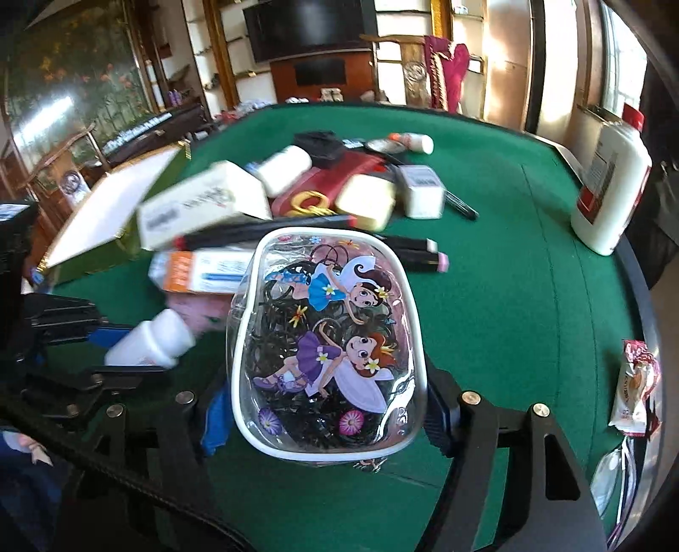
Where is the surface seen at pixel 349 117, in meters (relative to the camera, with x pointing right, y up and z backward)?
(0.056, 0.367, -0.516)

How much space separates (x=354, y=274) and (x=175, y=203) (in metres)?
0.158

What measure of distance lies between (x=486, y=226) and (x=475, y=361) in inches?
6.02

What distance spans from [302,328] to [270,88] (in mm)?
2892

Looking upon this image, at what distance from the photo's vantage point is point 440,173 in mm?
312

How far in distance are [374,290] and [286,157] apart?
0.199 metres

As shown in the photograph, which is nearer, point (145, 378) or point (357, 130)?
point (145, 378)

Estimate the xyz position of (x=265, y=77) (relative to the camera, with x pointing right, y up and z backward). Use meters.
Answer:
(-0.615, 2.059, -2.051)

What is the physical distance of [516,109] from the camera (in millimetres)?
1212

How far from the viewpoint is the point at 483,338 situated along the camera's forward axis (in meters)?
0.161

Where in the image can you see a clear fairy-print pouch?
[327, 340]

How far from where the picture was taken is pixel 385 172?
11.36 inches

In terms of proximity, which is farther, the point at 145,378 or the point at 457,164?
the point at 457,164

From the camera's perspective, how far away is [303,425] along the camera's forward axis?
3.11 inches

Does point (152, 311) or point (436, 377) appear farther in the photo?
point (152, 311)

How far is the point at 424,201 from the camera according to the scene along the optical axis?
0.235 metres

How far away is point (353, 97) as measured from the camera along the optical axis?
6.293 ft

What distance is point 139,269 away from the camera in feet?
0.854
